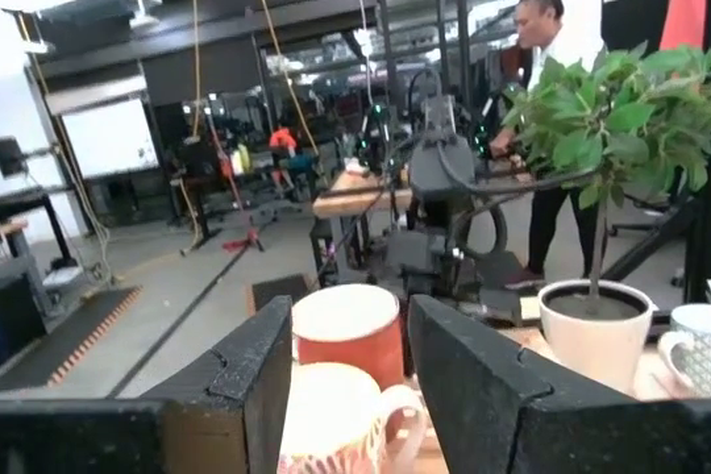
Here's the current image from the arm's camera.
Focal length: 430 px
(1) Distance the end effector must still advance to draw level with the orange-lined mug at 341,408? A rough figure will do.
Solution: 12 cm.
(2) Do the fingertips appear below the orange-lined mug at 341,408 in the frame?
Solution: No.
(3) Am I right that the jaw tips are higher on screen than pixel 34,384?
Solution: Yes.
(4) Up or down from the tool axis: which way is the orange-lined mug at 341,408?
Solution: Down.
